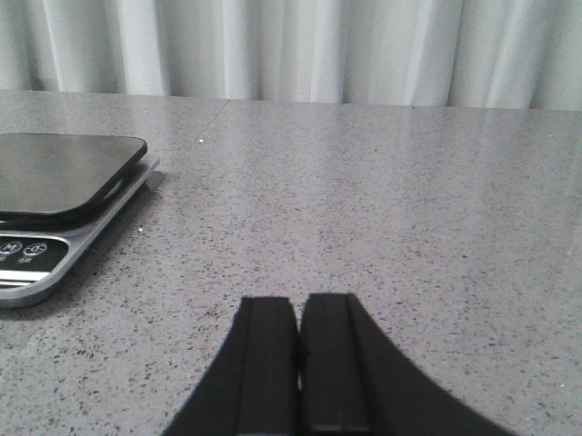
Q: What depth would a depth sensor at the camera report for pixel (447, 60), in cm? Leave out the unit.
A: 66.4
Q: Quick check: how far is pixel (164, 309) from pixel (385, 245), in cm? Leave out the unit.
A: 15.5
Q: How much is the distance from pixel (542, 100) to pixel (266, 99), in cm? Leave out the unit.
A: 42.3
